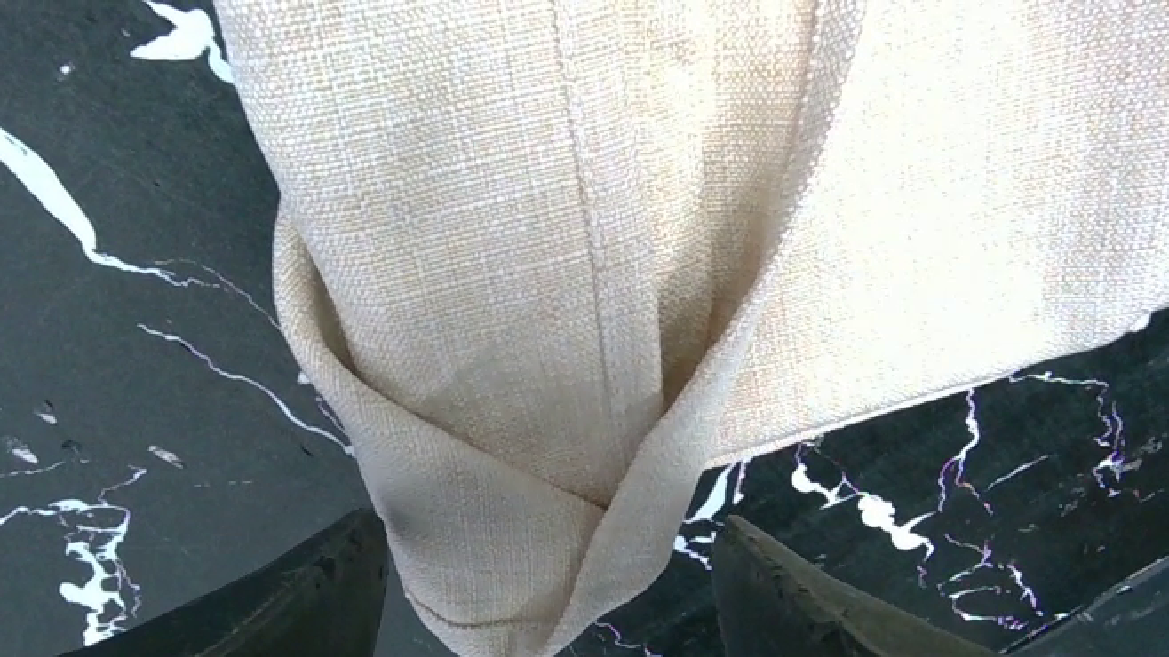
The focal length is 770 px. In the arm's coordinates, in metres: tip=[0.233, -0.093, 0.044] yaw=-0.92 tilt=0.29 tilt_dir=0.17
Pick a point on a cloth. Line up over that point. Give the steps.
Cloth: at (679, 229)
Where the gripper would land: (545, 524)
Gap right in the picture ~ 0.025 m
Gap up in the picture ~ 0.054 m
Picture right, in the arm's axes = (cos(yaw), sin(yaw)) = (cos(-0.92), sin(-0.92)) = (0.606, -0.796)
Picture up, in the arm's axes = (-sin(yaw), cos(yaw)) = (0.796, 0.606)
Move = gap right * picture right + gap up * picture up = 0.025 * (0.606, -0.796) + 0.054 * (0.796, 0.606) = (0.058, 0.013) m
Target = tip + move = (0.233, -0.093) + (0.058, 0.013) = (0.291, -0.080) m
Distance to move = sqrt(0.058**2 + 0.013**2) = 0.059 m
Already lined up (within 0.02 m)? 0.059 >= 0.02, so no
